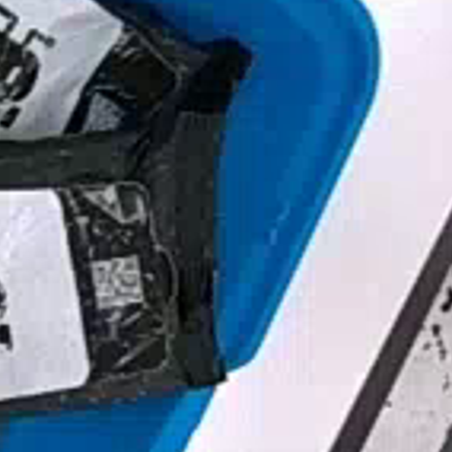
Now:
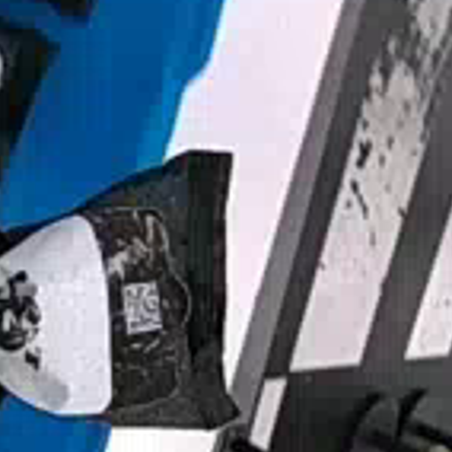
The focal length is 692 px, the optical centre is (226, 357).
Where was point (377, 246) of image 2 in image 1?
[450, 391]
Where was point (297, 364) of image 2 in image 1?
out of view
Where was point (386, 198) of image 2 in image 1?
out of view
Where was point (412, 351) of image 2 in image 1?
out of view
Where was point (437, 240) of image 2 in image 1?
out of view
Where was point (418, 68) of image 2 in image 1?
out of view
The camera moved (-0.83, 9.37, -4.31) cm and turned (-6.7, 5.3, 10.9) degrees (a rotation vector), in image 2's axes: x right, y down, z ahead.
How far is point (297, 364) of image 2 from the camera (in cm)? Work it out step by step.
Same point in image 1: out of view, so can't triangulate
Estimated depth ≈ 202.5 cm
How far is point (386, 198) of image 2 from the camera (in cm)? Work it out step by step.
Same point in image 1: out of view, so can't triangulate
Estimated depth ≈ 205.2 cm
